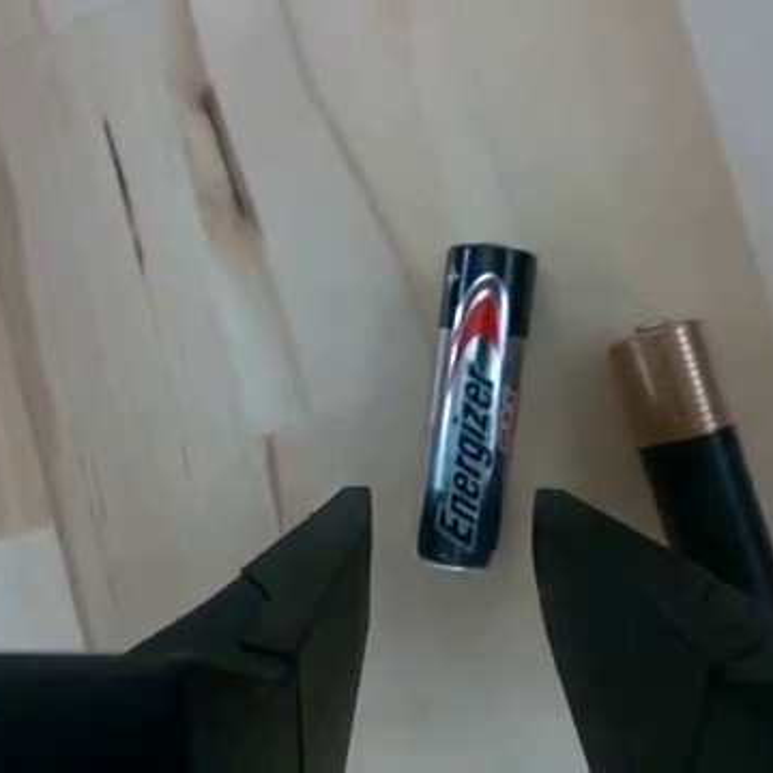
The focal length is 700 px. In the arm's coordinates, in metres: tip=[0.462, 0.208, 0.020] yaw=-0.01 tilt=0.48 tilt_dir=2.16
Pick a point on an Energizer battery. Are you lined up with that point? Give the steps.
Energizer battery: at (473, 409)
Where the gripper would land: (453, 514)
Gap right in the picture ≈ 0.004 m
Gap up in the picture ≈ 0.016 m
Picture right, in the arm's axes = (cos(yaw), sin(yaw)) = (cos(-0.01), sin(-0.01)) = (1.000, -0.010)
Picture up, in the arm's axes = (-sin(yaw), cos(yaw)) = (0.010, 1.000)
Move = gap right × picture right + gap up × picture up = 0.004 × (1.000, -0.010) + 0.016 × (0.010, 1.000) = (0.004, 0.016) m
New position = tip + move = (0.462, 0.208) + (0.004, 0.016) = (0.466, 0.224) m
Length of the move = √(0.004² + 0.016²) = 0.016 m
Lined up (within 0.02 m)? 0.016 < 0.02, so yes
